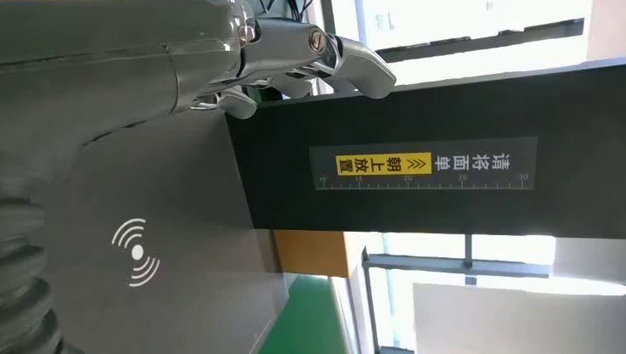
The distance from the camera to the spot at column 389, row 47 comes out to 2.9 meters.
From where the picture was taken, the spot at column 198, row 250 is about 0.4 meters away.
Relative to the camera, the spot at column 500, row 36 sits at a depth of 2.6 meters.
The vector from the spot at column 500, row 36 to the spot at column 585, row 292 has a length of 1.9 meters.
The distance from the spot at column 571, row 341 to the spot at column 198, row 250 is 3.4 meters.
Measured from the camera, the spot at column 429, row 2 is 2.7 meters away.
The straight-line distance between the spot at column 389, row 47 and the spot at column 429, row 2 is 0.4 meters.
